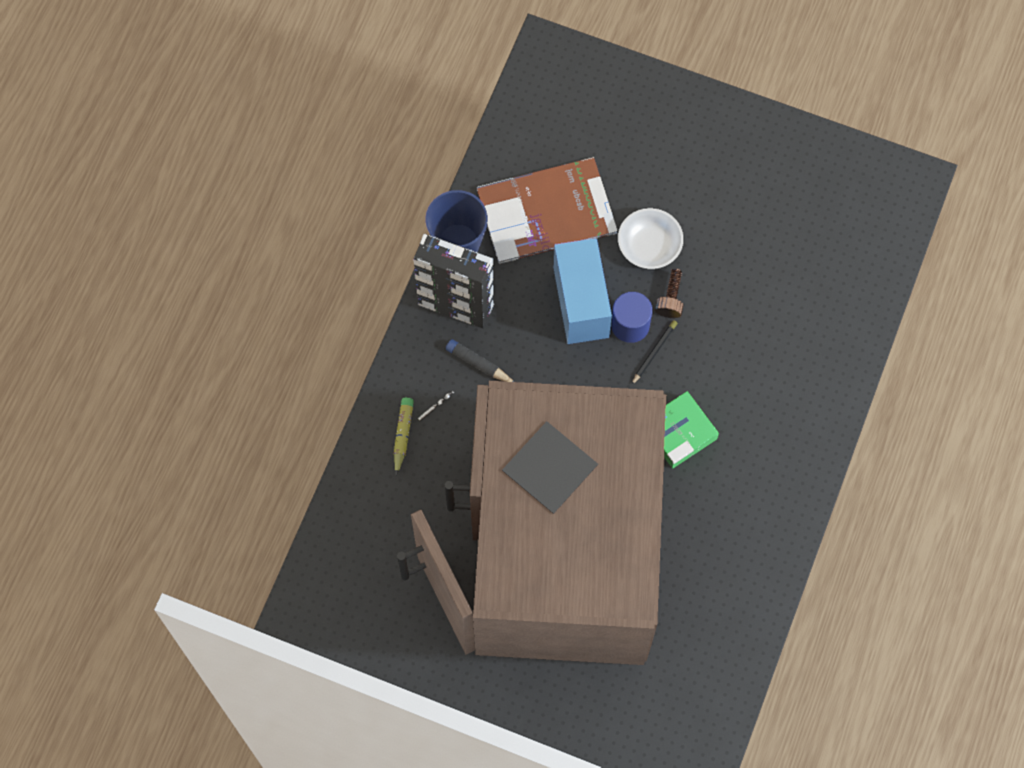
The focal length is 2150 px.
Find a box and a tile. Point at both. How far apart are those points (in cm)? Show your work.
Box: pixel (454, 280), depth: about 288.2 cm
Tile: pixel (550, 467), depth: about 271.4 cm
Gap across the image: about 27.5 cm
Depth gap = 288.2 - 271.4 = 16.8 cm
Straight-line distance = sqrt(gap across the image^2 + depth gap^2) = sqrt(27.5^2 + 16.8^2) = 32.2 cm
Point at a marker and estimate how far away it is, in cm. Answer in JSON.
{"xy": [476, 361], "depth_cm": 298.1}
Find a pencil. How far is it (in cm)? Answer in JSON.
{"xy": [655, 351], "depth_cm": 299.6}
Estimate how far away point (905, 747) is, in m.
3.61
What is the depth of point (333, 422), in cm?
379.7
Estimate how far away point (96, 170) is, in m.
3.96
